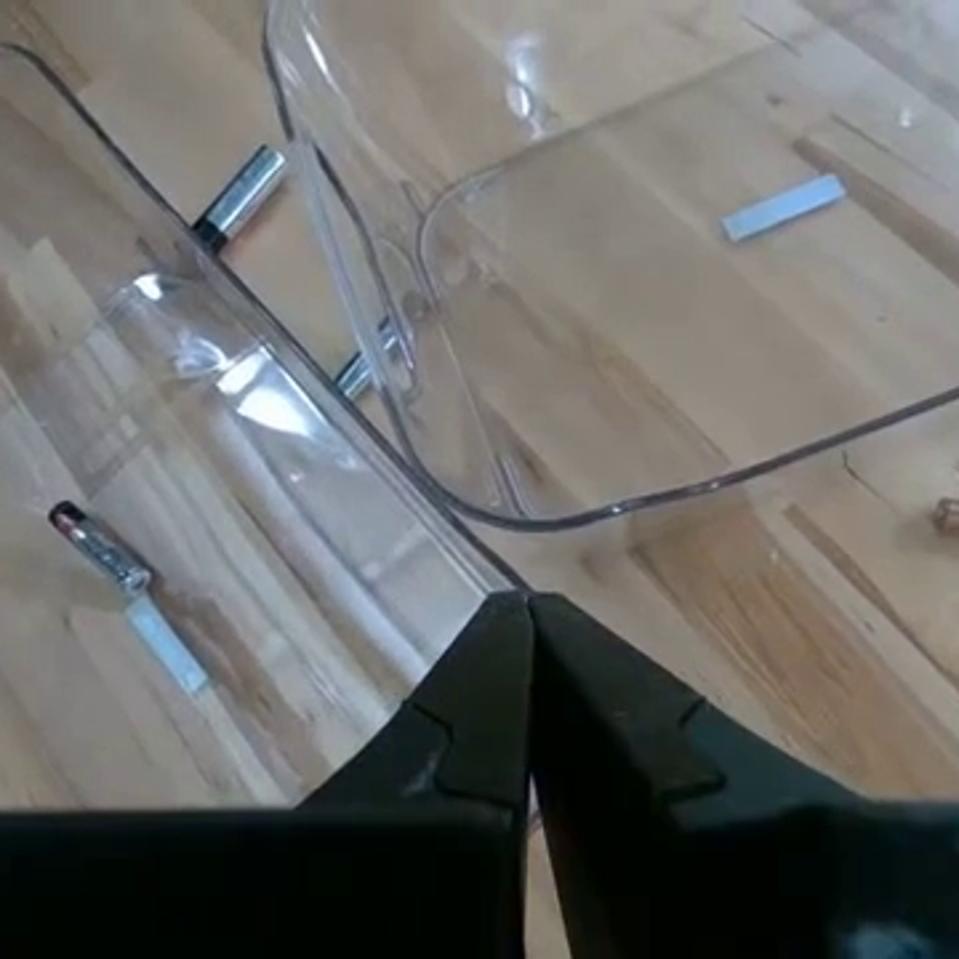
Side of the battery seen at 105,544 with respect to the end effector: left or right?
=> left
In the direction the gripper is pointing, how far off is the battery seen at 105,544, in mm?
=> 182
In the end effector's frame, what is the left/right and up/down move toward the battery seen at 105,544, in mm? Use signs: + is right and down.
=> (-134, 72)
